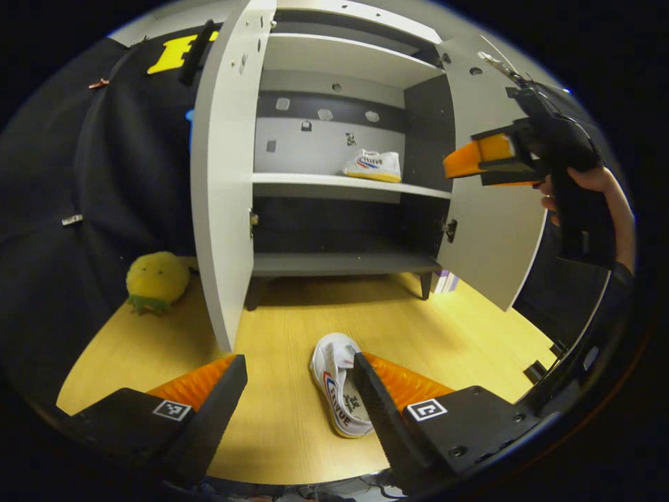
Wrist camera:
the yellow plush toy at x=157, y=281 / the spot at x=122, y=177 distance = 0.566 meters.
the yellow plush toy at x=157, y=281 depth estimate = 0.384 meters.
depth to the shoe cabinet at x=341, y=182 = 0.405 meters.
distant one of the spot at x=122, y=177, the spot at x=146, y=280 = The spot at x=122, y=177.
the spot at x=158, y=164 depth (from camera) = 0.557 meters.
